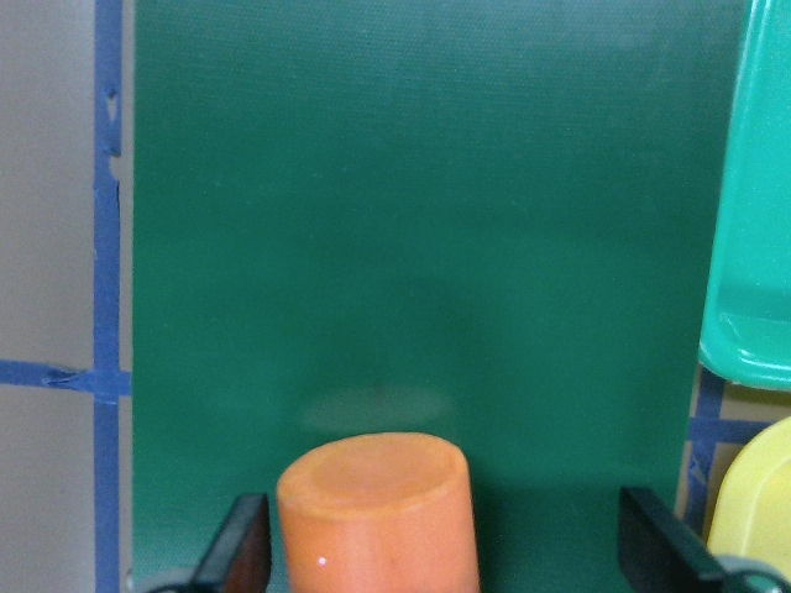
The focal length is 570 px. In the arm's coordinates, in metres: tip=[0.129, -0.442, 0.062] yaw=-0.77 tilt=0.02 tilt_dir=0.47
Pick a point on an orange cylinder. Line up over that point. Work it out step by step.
Orange cylinder: at (375, 507)
Spot straight below the gripper: (440, 503)
Offset right in the image ≈ -0.015 m
Offset up in the image ≈ 0.017 m
Image right, in the arm's axes = (cos(yaw), sin(yaw)) = (cos(-0.77), sin(-0.77)) = (0.718, -0.696)
Image up, in the arm's axes = (-sin(yaw), cos(yaw)) = (0.696, 0.718)
Move = offset right × image right + offset up × image up = -0.015 × (0.718, -0.696) + 0.017 × (0.696, 0.718) = (0.001, 0.023) m
New position = tip + move = (0.129, -0.442) + (0.001, 0.023) = (0.130, -0.419) m
Distance to move = √(0.001² + 0.023²) = 0.023 m
Lined up before moving (within 0.02 m)? 0.023 ≥ 0.02, so no
